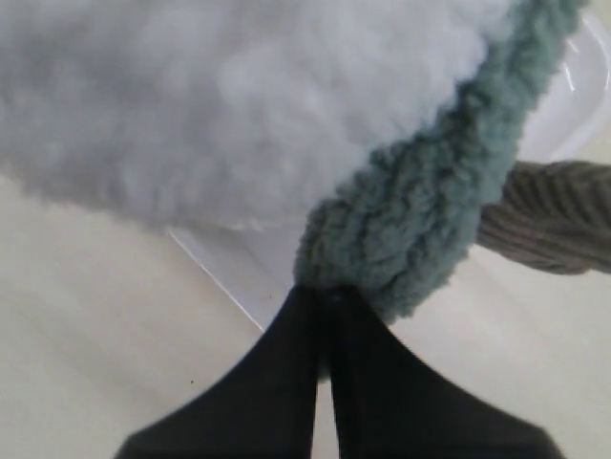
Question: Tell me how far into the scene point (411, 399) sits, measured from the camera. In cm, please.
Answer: 7

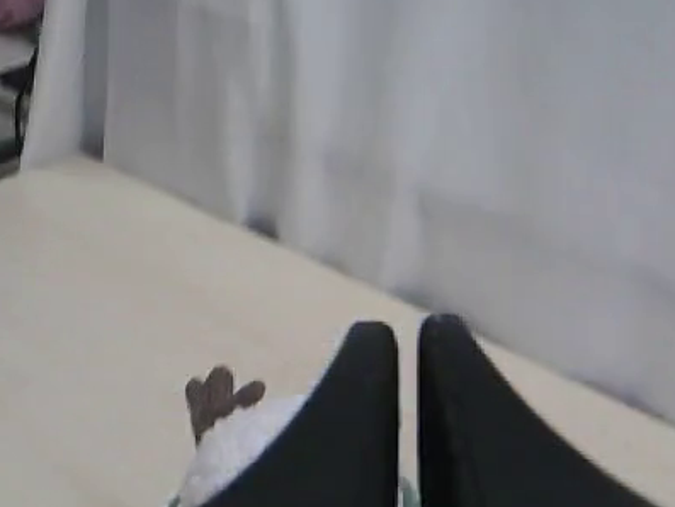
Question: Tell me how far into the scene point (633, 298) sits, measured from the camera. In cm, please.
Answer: 69

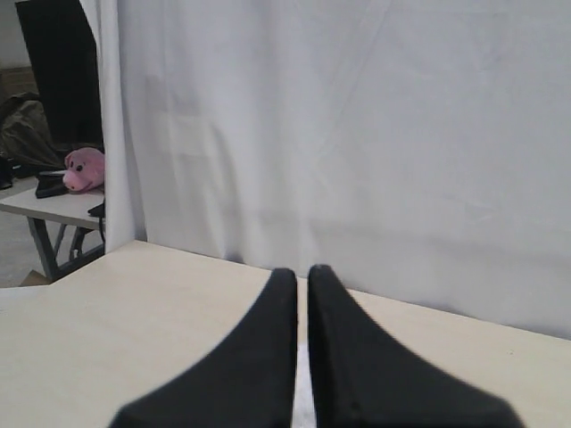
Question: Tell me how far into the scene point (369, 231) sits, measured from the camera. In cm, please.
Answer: 72

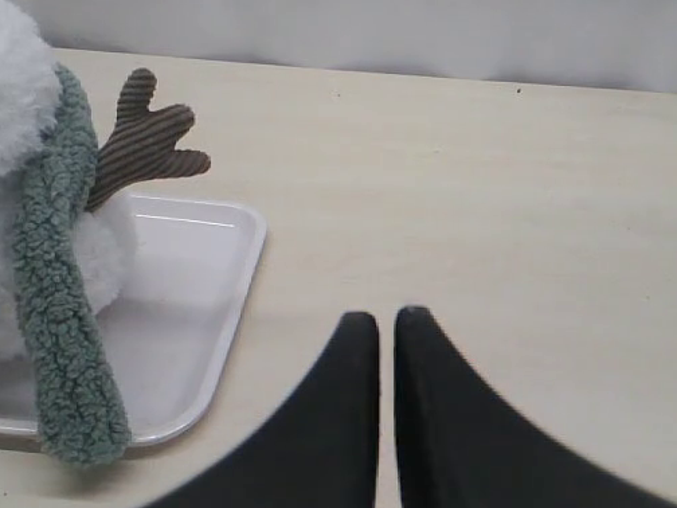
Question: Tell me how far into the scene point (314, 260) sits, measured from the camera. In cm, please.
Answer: 44

